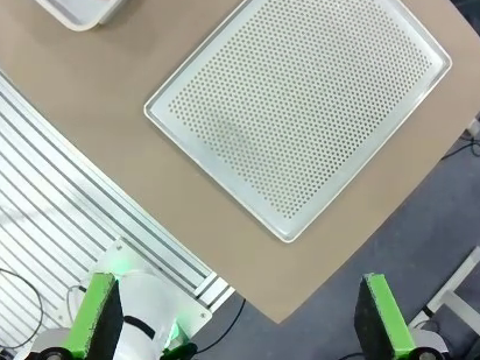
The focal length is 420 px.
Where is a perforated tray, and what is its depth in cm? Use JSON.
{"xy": [300, 86], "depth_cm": 62.5}
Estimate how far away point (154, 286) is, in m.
0.757
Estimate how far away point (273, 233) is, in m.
0.651
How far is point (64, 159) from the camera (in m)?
0.759
